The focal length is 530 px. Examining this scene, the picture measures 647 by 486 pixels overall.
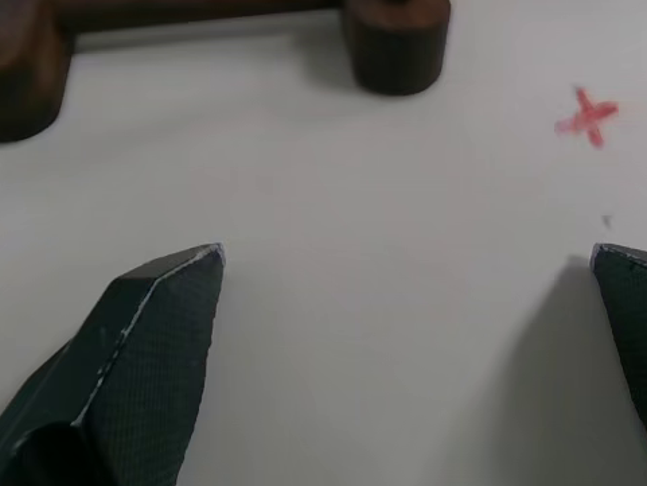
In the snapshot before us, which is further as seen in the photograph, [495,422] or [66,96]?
[66,96]

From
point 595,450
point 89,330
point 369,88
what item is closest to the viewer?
point 89,330

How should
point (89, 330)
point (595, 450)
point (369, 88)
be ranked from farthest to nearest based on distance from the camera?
point (369, 88) → point (595, 450) → point (89, 330)

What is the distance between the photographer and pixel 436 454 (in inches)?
3.55

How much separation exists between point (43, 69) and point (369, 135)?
81 millimetres

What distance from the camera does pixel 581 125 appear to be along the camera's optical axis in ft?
0.411

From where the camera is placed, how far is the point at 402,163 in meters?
0.120

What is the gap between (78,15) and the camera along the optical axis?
0.450 feet

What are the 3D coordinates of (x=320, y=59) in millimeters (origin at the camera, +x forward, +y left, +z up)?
(141, 1, 49)

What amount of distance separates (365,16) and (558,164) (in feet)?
0.189

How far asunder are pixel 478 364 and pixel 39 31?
0.125 m

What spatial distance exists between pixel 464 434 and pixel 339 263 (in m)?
0.040

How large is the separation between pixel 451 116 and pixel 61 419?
0.104 meters

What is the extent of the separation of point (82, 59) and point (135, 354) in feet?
0.366

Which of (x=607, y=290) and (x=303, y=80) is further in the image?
(x=303, y=80)

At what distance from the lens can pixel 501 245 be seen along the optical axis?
4.29 inches

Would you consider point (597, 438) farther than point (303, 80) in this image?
No

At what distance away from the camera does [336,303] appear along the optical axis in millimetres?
105

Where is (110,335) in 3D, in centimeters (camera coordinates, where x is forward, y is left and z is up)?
(6.7, 2.6, -1.1)

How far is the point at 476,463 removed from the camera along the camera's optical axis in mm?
89

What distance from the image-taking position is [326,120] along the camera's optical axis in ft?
0.421

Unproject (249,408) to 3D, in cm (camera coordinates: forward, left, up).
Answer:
(9.4, 1.3, -2.9)

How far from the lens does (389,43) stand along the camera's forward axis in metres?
0.124
